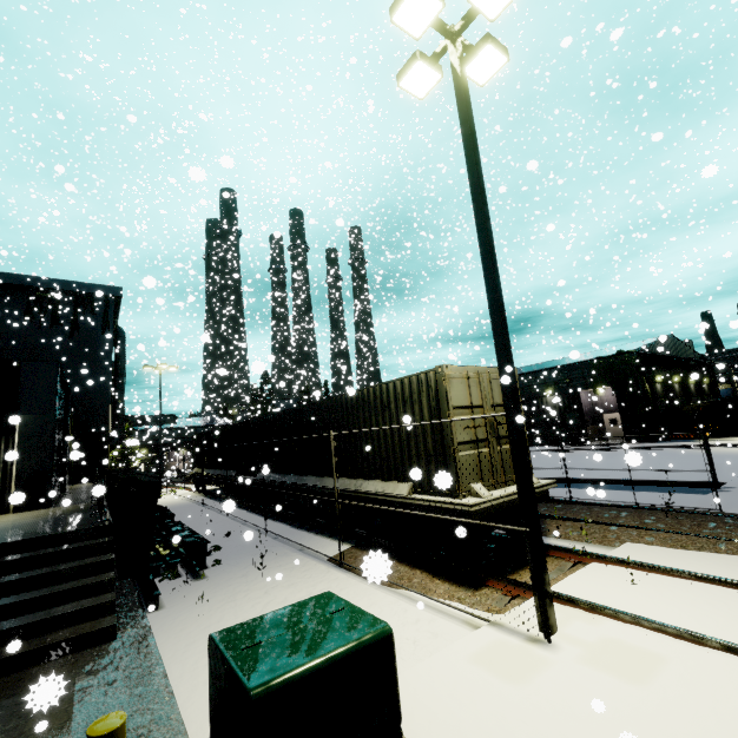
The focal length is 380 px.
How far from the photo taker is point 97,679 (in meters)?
5.16

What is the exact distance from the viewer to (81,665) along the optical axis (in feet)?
18.2

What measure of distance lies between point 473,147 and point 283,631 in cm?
722

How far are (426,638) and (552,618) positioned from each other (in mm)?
1789

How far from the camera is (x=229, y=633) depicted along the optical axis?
148 inches

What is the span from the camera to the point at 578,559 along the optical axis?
299 inches

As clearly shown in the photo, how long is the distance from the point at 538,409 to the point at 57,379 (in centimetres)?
3927

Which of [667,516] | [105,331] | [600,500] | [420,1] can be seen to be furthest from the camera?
[105,331]

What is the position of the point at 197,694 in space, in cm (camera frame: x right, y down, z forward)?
(-214, 408, 475)

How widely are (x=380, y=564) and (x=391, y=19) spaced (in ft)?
26.7

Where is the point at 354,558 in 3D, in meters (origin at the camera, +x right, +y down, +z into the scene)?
(-0.35, 4.61, 9.19)

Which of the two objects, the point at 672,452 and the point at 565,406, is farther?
the point at 565,406

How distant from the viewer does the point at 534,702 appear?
3.85 meters

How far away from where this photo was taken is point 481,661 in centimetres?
460

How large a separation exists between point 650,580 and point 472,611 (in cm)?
306

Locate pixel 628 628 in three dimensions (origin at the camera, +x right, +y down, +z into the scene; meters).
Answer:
(3.44, 3.44, 4.98)

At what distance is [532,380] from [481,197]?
3803 cm

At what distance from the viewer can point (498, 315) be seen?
576 centimetres

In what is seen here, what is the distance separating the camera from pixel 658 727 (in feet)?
11.1

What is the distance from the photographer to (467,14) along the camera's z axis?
6.44 metres

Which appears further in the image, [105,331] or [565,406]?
[565,406]

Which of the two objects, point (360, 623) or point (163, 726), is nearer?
point (360, 623)

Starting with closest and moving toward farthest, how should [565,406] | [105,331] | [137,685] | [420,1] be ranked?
1. [137,685]
2. [420,1]
3. [105,331]
4. [565,406]
